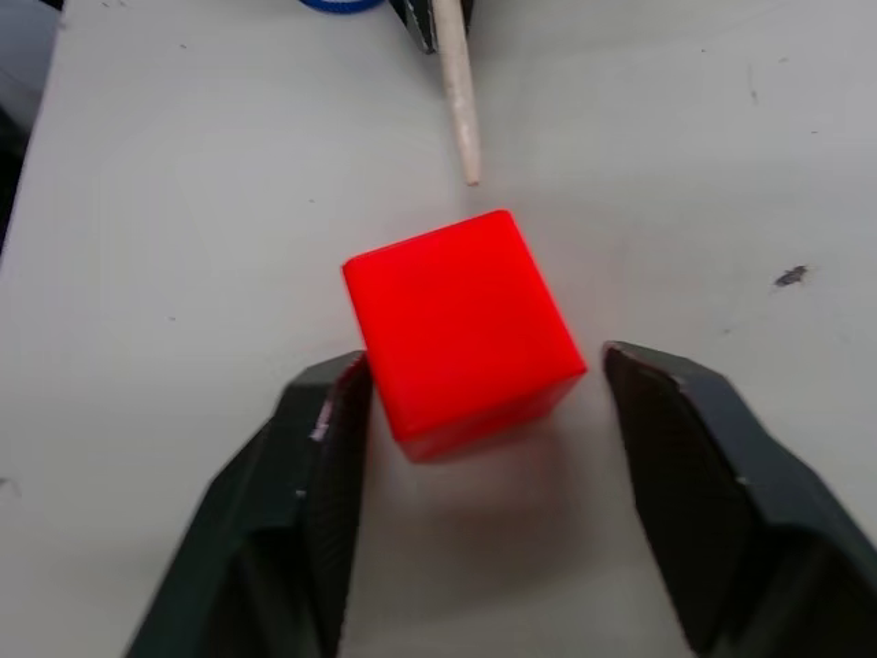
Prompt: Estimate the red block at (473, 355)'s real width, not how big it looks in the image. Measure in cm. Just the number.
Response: 2.8

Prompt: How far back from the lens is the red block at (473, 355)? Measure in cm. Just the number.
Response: 7.6

